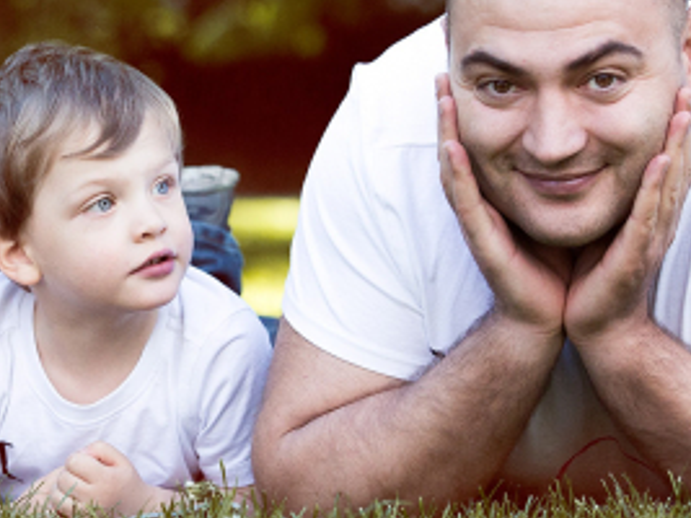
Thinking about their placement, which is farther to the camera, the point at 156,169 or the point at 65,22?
the point at 65,22

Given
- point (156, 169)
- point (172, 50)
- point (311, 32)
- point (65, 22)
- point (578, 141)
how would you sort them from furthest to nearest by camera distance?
point (172, 50), point (65, 22), point (311, 32), point (156, 169), point (578, 141)

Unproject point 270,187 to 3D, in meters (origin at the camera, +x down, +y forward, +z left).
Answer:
(-1.03, 25.03, 1.09)

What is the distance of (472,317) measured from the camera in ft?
11.5

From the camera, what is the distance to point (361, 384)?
348cm

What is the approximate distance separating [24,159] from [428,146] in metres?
0.86

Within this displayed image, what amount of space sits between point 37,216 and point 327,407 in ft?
2.51

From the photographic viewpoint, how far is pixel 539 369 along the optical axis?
129 inches

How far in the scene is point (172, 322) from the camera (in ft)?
12.7

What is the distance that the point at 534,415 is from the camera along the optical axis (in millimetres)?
3721

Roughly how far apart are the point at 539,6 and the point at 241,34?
10.3 metres

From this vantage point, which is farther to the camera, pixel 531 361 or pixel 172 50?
pixel 172 50

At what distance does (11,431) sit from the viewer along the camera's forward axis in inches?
147

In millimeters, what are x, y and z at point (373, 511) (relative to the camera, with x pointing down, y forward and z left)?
(497, 3418, -54)

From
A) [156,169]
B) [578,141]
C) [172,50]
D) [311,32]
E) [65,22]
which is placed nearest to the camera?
[578,141]

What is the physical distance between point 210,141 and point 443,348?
71.5 feet

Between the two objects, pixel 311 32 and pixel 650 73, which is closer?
pixel 650 73

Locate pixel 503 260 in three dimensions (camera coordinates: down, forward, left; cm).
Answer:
(0, 317, -28)

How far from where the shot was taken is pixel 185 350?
382 centimetres

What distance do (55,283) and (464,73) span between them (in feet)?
3.52

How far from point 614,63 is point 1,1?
13.7 meters

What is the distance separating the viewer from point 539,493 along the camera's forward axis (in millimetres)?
3889

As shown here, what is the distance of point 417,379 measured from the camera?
3.39 metres
